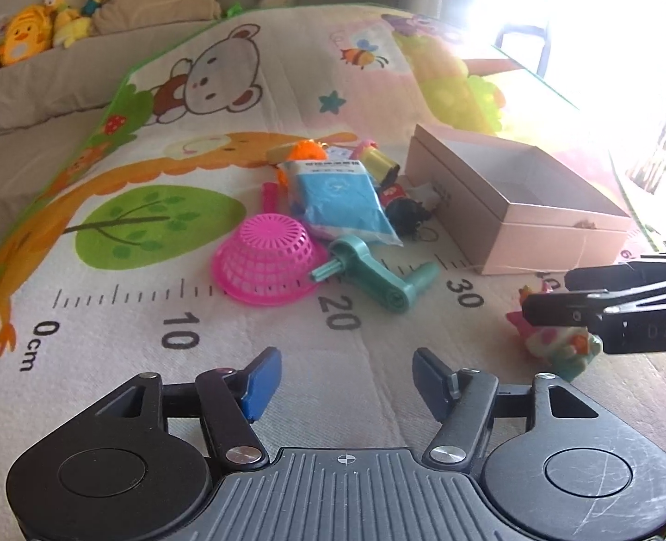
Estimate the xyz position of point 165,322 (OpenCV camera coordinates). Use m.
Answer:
(-0.104, 0.032, 0.195)

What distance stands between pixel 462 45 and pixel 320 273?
1.961ft

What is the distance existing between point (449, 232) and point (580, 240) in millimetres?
131

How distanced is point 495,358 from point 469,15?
1.260m

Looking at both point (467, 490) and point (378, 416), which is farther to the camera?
point (378, 416)

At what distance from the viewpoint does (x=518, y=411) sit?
84 millimetres

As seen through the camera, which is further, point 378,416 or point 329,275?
point 329,275

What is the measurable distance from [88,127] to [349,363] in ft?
3.191

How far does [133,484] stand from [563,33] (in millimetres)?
3014

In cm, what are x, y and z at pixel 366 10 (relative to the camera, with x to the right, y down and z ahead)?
(6.6, -55.7, 58.6)

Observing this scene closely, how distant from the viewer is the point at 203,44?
0.588 metres

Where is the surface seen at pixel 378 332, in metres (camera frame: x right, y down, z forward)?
(0.028, 0.038, 0.211)

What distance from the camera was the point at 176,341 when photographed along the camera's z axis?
0.186m

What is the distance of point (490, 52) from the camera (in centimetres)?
53.6

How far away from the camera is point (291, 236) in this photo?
0.227 metres

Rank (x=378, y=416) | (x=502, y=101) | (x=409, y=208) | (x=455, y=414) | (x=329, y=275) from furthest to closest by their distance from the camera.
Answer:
(x=502, y=101)
(x=409, y=208)
(x=329, y=275)
(x=378, y=416)
(x=455, y=414)

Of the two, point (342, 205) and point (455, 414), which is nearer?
point (455, 414)

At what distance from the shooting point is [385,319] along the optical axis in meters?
0.221

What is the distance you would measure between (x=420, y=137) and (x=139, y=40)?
1087 millimetres

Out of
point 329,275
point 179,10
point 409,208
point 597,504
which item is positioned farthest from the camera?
point 179,10

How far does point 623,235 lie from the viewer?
0.271 meters

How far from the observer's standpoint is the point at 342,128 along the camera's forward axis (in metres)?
0.536

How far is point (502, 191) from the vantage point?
0.415m
